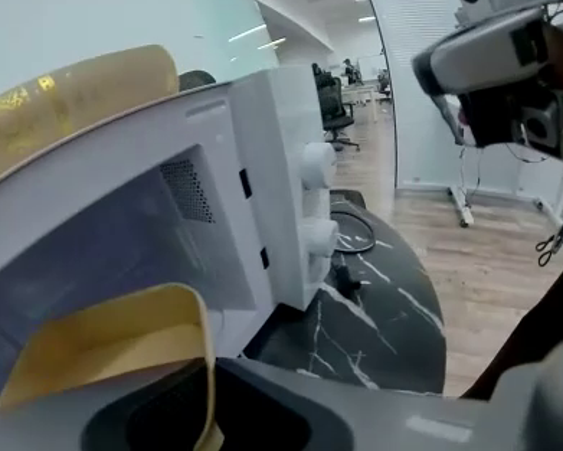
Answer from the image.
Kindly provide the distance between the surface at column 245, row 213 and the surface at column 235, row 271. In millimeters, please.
57 millimeters
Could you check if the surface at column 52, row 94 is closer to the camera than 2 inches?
Nope
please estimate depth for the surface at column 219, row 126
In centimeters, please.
14.2 centimeters
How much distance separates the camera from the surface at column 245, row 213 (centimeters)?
17.9 centimeters
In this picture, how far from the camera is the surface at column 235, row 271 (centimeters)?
19.6 centimeters
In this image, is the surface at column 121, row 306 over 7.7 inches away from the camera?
Nope
